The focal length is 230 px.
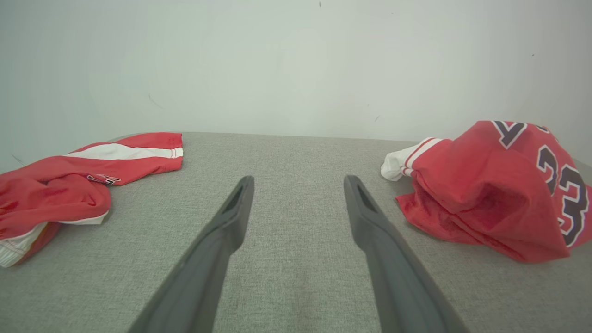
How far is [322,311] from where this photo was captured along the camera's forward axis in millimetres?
172

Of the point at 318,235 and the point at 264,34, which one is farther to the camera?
the point at 264,34

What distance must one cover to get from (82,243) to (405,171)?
1.172 feet

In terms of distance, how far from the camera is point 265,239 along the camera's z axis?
0.723 ft

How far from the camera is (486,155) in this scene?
206 millimetres

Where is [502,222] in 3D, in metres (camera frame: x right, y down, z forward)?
(0.178, 0.040, 0.186)

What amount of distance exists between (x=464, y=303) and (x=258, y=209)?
210 mm

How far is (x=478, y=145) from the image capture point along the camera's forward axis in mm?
211

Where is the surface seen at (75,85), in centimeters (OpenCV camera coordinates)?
(-56.1, -23.2, 53.2)

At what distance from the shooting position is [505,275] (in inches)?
7.95

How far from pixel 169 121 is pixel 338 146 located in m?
0.465

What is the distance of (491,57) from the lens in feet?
1.771

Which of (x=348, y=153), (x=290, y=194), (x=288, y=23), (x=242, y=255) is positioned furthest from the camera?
(x=288, y=23)

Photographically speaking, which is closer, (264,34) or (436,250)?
(436,250)

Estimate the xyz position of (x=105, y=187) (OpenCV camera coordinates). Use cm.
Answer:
(-23.6, 1.2, 26.7)

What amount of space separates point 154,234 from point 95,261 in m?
0.051

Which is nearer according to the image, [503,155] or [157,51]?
[503,155]

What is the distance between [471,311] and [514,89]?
70.5 centimetres

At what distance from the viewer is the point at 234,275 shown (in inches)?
7.47

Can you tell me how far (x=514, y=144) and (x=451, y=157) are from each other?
0.050 meters

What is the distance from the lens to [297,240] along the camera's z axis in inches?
8.69

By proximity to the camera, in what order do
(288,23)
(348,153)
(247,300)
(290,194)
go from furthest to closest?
(288,23)
(348,153)
(290,194)
(247,300)

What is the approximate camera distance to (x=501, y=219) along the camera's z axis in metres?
0.188
